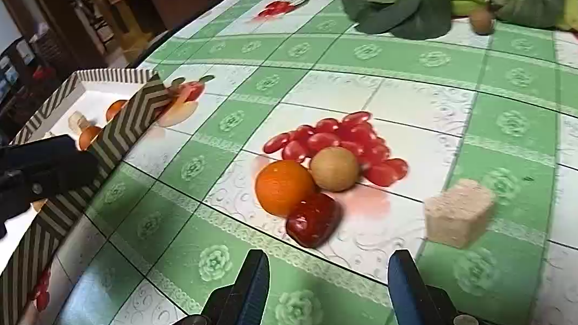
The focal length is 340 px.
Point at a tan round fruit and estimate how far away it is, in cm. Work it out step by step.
Position in the image: (334, 167)
Endpoints: (313, 177), (357, 160)
Size in the image = sqrt((357 - 313)**2 + (177 - 160)**2) = 47 px
Actual size ~ 2.4 cm
Depth = focal length * actual size / size in the image = 340 * 2.4 / 47 = 17.4 cm
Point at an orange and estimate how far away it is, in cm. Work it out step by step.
Position in the image: (286, 182)
Endpoints: (261, 205), (303, 167)
Size in the image = sqrt((303 - 261)**2 + (205 - 167)**2) = 57 px
Actual size ~ 2.9 cm
Depth = focal length * actual size / size in the image = 340 * 2.9 / 57 = 17.3 cm
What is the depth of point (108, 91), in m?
0.355
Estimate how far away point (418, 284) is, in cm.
9.2
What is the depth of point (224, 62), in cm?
32.7
